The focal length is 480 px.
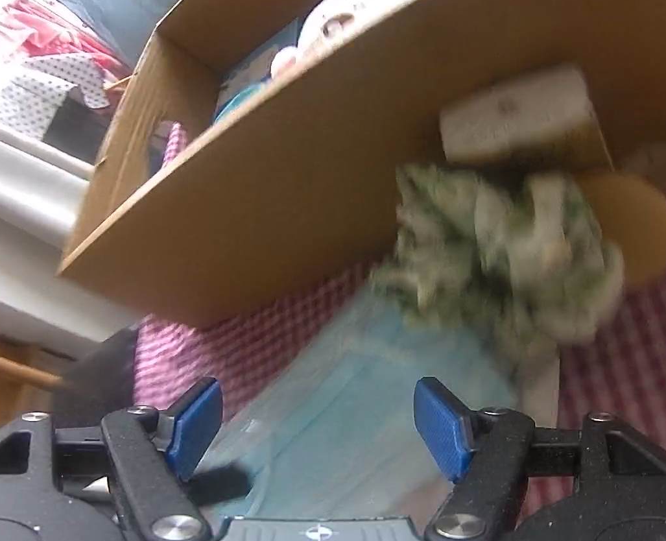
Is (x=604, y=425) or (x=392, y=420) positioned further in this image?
(x=392, y=420)

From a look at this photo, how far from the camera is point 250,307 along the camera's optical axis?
30.6 cm

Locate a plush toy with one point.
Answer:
(343,15)

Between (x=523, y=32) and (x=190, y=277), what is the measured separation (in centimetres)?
22.3

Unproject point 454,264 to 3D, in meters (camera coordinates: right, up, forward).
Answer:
(0.041, 0.002, 0.160)

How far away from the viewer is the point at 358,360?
0.755 ft

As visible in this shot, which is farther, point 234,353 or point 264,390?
point 234,353

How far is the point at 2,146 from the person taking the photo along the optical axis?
98.5 centimetres

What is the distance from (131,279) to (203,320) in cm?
6.3

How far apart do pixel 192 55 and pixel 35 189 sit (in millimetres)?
849

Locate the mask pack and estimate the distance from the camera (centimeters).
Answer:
[356, 414], 21.9 centimeters

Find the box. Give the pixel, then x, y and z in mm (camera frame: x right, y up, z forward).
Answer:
(388,122), at (21, 56, 178)

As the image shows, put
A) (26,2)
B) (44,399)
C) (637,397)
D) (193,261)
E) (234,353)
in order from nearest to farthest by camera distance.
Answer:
(637,397) < (193,261) < (234,353) < (44,399) < (26,2)

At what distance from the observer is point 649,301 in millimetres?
152

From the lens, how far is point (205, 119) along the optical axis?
42.8 cm

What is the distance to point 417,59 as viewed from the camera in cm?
15.2

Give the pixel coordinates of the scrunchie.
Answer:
(505, 245)

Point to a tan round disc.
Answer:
(641, 232)

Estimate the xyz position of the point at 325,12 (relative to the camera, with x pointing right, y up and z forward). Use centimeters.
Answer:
(-0.3, 14.3, 24.2)

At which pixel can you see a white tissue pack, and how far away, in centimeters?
(515, 112), 14.8 centimeters

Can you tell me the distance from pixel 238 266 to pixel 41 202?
101.8cm

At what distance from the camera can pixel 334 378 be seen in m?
0.235

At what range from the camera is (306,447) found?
23.1 cm
